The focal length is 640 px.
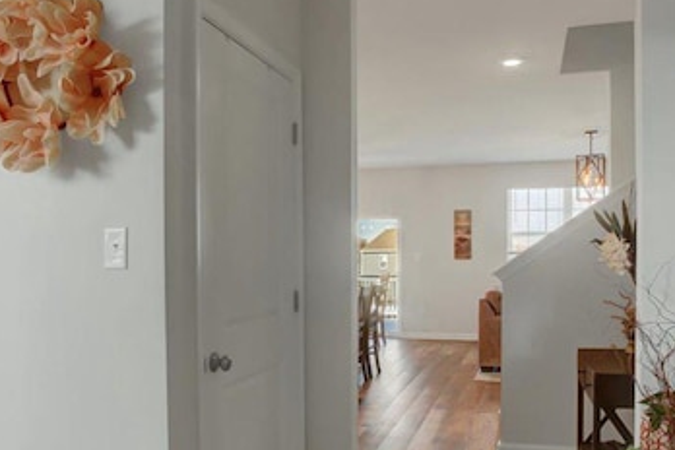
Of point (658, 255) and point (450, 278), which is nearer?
point (658, 255)

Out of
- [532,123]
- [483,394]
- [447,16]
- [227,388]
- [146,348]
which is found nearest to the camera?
[146,348]

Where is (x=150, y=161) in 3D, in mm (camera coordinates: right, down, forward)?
(-533, -177, 1838)

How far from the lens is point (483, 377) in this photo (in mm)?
6656

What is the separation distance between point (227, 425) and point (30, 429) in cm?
62

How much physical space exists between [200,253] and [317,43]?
4.24 ft

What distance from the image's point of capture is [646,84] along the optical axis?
2.49 m

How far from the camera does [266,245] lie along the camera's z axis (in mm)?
2525

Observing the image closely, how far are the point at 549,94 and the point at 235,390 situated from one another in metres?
4.56

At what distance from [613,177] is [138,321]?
12.1ft

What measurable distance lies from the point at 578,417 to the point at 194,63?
2.79m

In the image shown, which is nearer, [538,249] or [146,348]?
[146,348]

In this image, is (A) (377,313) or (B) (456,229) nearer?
(A) (377,313)

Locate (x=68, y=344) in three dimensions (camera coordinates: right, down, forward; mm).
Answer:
(-812, 362, 1918)

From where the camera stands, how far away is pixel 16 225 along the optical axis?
2.00 m

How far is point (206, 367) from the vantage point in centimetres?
202

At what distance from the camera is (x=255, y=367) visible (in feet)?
7.83

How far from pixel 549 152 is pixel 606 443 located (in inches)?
245

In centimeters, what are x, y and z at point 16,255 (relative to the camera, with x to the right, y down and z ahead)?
(-101, 10, 200)

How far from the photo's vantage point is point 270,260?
256 cm

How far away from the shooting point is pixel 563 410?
3944mm

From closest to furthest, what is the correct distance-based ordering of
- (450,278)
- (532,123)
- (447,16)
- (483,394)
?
(447,16) < (483,394) < (532,123) < (450,278)

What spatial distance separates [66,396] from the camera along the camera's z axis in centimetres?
192
